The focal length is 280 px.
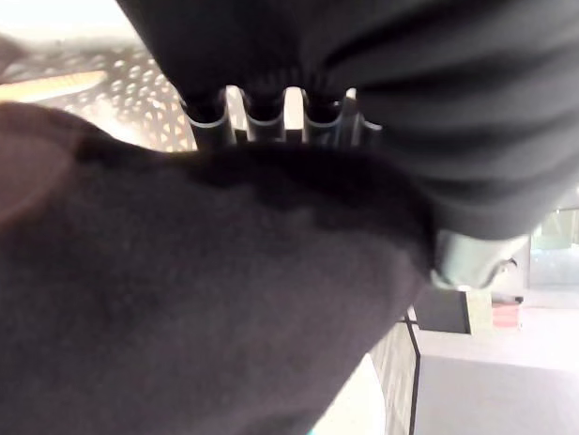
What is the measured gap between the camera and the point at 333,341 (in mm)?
87

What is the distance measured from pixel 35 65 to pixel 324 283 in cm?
28.2

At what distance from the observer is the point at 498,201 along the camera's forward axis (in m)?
0.066

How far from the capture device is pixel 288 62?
0.068 metres

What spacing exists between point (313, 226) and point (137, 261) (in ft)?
0.173

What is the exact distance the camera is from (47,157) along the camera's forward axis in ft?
0.284

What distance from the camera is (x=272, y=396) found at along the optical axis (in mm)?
81

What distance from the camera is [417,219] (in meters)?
0.099

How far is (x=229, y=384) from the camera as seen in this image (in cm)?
7.7

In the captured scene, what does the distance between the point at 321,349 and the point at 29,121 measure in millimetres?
117

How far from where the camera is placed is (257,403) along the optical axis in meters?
0.080

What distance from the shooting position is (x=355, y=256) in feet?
0.299

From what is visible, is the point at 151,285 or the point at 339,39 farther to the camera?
the point at 151,285

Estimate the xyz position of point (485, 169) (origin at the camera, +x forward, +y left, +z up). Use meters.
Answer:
(0.061, -0.043, 0.010)

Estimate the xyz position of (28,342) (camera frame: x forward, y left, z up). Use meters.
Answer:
(0.067, 0.061, -0.029)

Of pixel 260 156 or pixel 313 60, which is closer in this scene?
pixel 313 60

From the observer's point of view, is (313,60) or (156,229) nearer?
(313,60)

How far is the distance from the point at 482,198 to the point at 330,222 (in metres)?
0.043

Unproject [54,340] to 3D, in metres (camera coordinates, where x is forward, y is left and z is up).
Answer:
(0.069, 0.056, -0.030)

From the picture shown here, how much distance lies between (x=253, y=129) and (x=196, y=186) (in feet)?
0.147

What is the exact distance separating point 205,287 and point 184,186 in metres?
0.032
